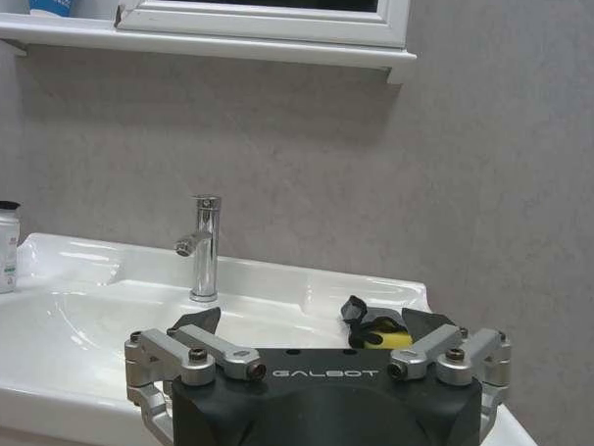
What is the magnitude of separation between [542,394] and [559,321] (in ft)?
0.48

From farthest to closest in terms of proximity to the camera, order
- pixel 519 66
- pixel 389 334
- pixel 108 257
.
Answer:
pixel 108 257, pixel 519 66, pixel 389 334

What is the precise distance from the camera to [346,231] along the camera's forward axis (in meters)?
0.74

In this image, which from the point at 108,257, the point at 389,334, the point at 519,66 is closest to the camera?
the point at 389,334

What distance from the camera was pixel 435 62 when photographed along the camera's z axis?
70.7cm

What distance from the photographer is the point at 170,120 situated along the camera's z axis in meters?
0.76

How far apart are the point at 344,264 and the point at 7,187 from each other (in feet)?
2.42

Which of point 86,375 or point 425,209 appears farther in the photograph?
point 425,209

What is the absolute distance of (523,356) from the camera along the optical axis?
0.72 meters

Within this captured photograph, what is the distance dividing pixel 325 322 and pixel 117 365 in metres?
0.36

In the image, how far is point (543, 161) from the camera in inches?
27.53

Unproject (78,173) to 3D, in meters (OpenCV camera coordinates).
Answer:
(-0.457, -0.105, 0.793)

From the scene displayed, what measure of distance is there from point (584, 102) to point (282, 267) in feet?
2.05

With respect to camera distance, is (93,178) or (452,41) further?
(93,178)

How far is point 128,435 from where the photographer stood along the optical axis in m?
0.30

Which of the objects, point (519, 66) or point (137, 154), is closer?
point (519, 66)

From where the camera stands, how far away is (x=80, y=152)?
0.79m

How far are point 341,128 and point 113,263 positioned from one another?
0.52 meters

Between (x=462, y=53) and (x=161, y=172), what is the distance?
618mm

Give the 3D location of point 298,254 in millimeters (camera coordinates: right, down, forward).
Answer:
(3, 62, 755)

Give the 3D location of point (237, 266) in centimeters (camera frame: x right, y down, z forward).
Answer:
(-11.6, 8.4, 74.6)

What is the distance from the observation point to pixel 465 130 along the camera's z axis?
71.0cm

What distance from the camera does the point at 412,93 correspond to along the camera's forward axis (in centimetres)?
71.5
